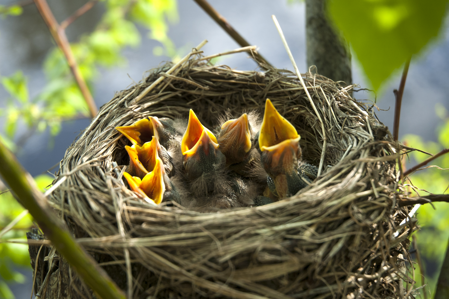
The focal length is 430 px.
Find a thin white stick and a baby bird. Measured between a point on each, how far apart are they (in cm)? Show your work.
Thin white stick: at (305, 88), depth: about 19.0 cm
Baby bird: at (209, 171), depth: about 18.8 cm
Offset in the image plane: about 5.5 cm
Depth offset = 19.0 - 18.8 = 0.2 cm
Distance = sqrt(offset in the image plane^2 + depth offset^2) = sqrt(5.5^2 + 0.2^2) = 5.5 cm
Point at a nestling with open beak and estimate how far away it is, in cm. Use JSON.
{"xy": [280, 152], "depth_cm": 16.4}
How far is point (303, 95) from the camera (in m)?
0.201
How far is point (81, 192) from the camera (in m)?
0.147
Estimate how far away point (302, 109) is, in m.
0.205
